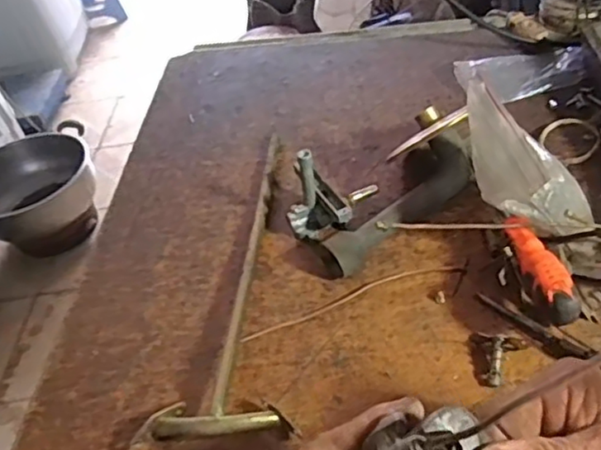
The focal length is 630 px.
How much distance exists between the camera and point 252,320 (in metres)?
0.45

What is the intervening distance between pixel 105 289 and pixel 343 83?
0.983 ft

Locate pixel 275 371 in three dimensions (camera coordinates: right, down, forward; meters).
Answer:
(-0.014, 0.094, 0.418)

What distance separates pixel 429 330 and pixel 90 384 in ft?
0.73

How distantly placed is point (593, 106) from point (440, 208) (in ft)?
0.65

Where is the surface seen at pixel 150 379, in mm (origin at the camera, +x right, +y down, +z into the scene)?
(-93, 100, 435)

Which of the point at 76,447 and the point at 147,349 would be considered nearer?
the point at 76,447

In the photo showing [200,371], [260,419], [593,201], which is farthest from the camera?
[593,201]

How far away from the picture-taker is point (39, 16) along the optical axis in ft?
7.59

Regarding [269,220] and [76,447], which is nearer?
[76,447]

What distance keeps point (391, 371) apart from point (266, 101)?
33.5 centimetres

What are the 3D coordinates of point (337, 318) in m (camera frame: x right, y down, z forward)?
(0.027, 0.064, 0.438)

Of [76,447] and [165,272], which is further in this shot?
[165,272]

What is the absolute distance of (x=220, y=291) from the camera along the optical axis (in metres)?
0.47

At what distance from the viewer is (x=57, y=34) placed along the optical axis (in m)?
2.40

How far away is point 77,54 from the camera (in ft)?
8.35

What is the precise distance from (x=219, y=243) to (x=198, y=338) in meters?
0.09

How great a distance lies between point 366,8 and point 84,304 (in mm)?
1786

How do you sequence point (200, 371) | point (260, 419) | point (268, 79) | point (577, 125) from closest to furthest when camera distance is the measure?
point (260, 419) → point (200, 371) → point (577, 125) → point (268, 79)

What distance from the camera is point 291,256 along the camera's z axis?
0.48 meters

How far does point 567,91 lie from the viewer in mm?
571

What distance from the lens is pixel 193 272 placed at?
48.9cm

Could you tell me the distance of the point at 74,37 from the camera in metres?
2.58
